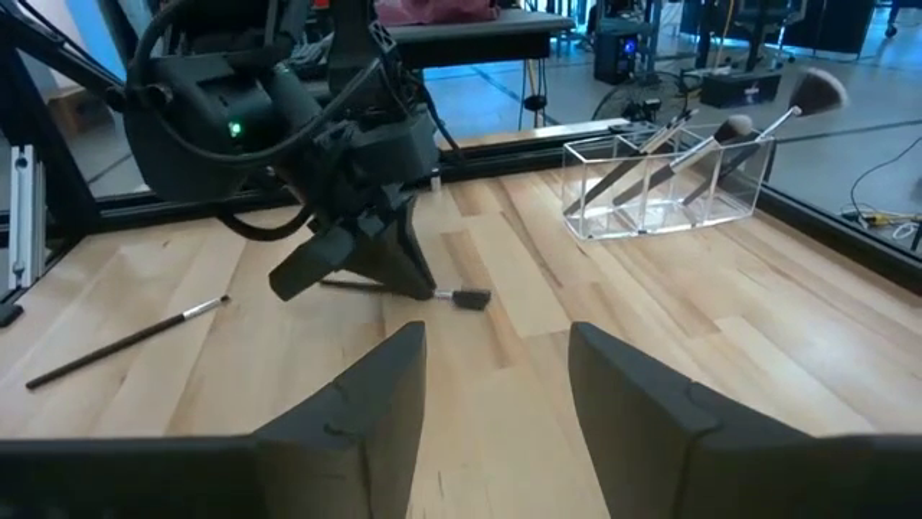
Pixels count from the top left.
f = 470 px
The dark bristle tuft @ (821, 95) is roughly 0.037 m across.
